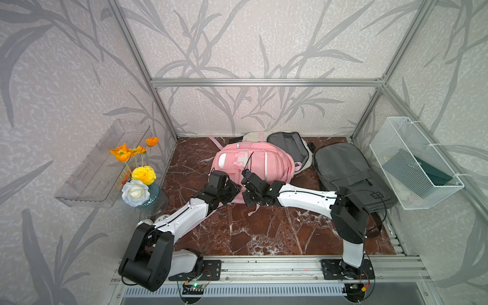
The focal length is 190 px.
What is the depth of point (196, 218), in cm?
56.3
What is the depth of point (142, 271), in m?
0.414
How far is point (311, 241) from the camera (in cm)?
82.7
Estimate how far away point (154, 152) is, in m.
1.040
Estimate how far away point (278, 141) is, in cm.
118.2
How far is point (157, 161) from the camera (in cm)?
107.2
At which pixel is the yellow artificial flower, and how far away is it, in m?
(146, 174), 0.681 m
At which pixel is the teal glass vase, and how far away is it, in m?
(153, 207), 0.886 m
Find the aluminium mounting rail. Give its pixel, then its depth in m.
(233, 270), 0.765 m
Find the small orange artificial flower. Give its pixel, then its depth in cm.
(151, 142), 75.0 cm
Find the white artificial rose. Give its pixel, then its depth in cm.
(140, 194), 61.3 cm
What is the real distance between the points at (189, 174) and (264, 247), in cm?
55.4
